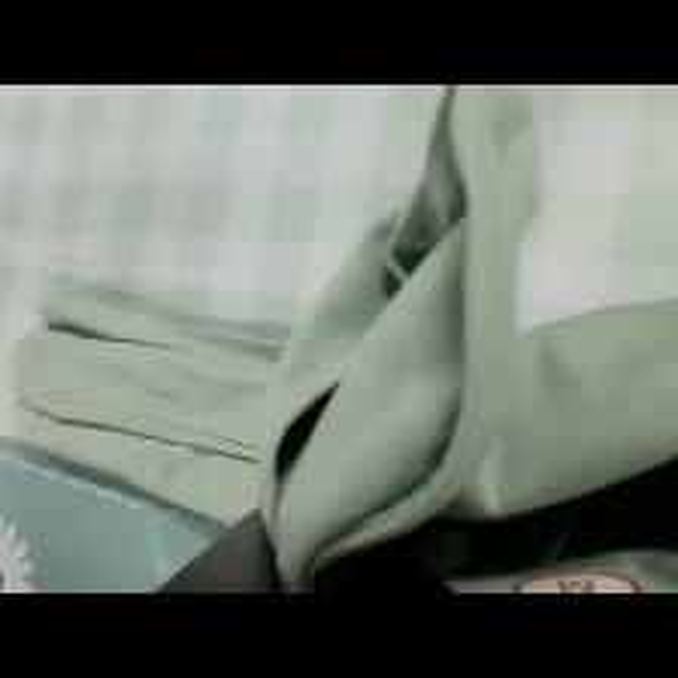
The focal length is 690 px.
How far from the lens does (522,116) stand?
402 mm

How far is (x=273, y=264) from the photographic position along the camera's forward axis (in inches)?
19.30

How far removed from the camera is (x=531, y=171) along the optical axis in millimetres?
398

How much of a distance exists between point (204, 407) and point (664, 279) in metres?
0.292

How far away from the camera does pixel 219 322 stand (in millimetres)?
511

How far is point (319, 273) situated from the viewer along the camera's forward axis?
471 millimetres

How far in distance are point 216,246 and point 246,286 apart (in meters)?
0.044

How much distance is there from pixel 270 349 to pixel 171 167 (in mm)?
185

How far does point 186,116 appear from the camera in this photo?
1.793 ft

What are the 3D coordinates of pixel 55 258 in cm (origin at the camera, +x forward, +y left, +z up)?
(61.0, 20.9, 10.4)

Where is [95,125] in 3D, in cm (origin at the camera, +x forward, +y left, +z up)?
(60.1, 17.2, 21.8)

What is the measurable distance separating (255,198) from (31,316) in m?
0.248

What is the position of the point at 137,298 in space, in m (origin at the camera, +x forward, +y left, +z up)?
(0.556, 0.125, 0.064)

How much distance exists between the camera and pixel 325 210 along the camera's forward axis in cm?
47.3

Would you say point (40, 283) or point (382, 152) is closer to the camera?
point (382, 152)

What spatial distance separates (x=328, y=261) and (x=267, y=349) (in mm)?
72

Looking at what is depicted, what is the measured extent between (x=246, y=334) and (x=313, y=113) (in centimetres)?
16.1

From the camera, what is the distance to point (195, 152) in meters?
0.538

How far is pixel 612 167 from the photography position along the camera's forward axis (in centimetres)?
37.8
